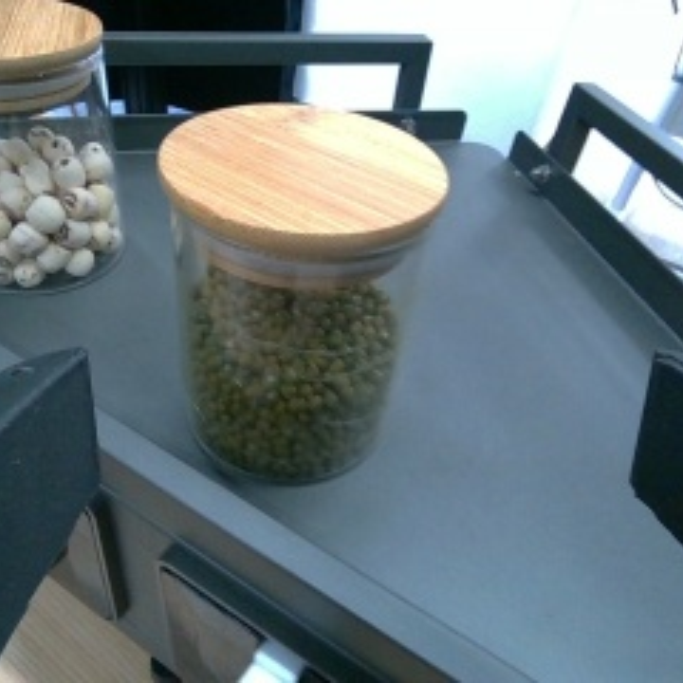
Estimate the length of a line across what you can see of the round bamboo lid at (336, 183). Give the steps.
Physical span ≈ 6.2 cm
Edges: (163, 183), (445, 183)
Span in pixels = 445 - 163 = 282 px
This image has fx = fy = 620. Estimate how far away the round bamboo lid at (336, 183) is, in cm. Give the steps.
Depth = focal length * physical span / span in pixels = 620 * 6.2 / 282 = 13.6 cm
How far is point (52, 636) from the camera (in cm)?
26.5
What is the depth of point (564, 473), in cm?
19.2
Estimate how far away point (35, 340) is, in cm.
21.4
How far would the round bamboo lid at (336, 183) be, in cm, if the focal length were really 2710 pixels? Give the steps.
Depth = focal length * physical span / span in pixels = 2710 * 6.2 / 282 = 59.6 cm
